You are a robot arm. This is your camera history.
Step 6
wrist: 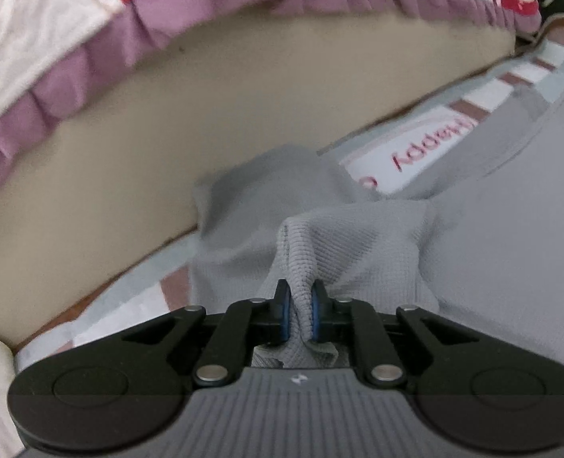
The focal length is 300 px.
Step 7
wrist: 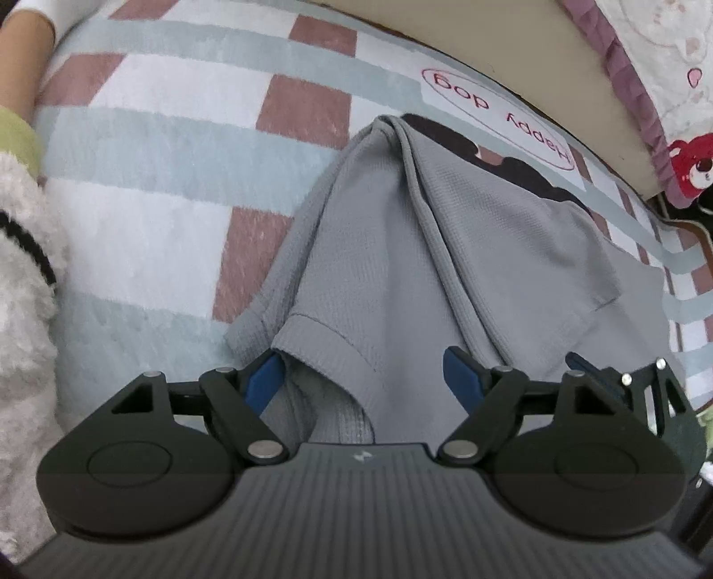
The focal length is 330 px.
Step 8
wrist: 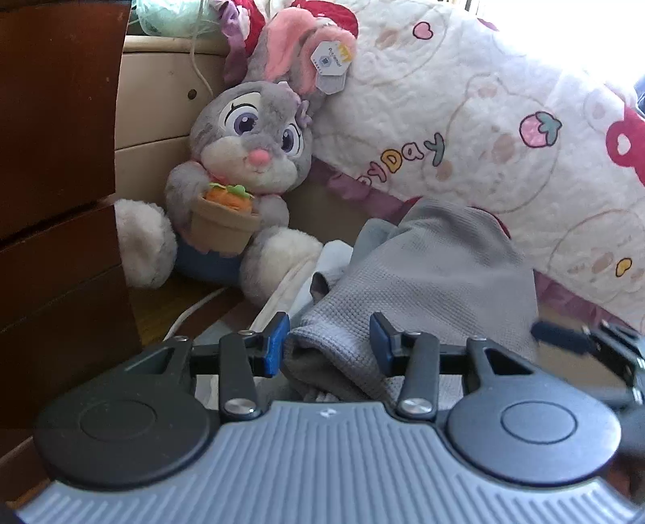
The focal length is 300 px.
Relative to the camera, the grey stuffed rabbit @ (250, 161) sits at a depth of 43 cm.
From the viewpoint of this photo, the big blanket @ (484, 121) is 42 cm away.
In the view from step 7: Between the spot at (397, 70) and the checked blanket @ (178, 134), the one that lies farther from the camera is the spot at (397, 70).
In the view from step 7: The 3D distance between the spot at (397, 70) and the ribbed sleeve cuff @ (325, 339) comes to 29 cm.
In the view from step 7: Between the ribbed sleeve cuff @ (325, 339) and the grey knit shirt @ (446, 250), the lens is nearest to the ribbed sleeve cuff.
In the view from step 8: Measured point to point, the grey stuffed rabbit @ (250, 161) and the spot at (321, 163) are 18 cm apart.
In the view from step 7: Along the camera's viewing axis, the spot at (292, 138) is 21 cm out.
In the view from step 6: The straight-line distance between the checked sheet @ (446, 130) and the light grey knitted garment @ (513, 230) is 17 cm.
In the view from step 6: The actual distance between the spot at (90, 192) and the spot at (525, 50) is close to 95 cm.
